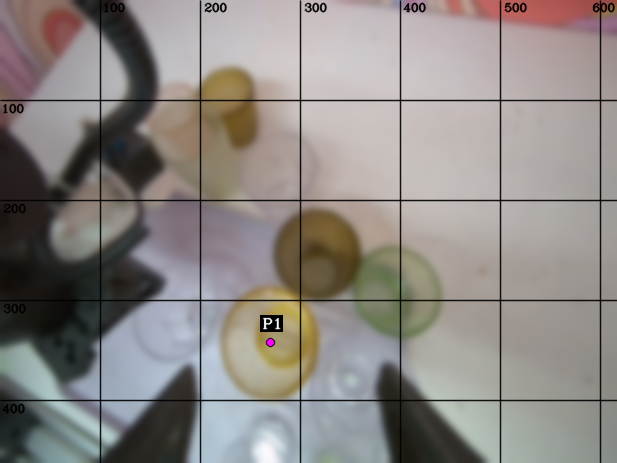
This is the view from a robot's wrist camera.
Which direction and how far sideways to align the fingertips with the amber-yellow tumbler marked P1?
About 1.1 centimetres left, I think.
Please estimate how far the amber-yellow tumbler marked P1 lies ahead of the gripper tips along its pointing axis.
15.4 centimetres more.
